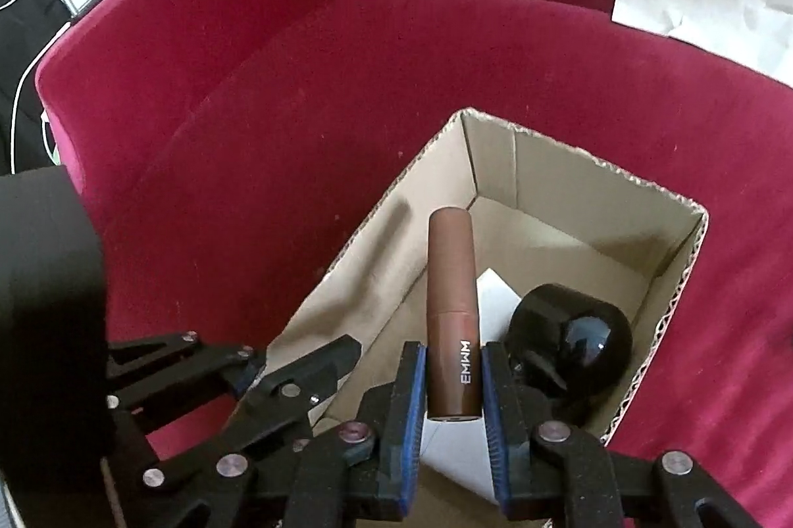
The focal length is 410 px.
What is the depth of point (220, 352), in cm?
14.5
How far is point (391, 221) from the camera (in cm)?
17.4
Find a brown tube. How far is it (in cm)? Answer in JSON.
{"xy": [455, 376], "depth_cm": 11.4}
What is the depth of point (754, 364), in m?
0.164
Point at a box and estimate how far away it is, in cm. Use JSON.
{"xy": [553, 213], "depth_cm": 20.5}
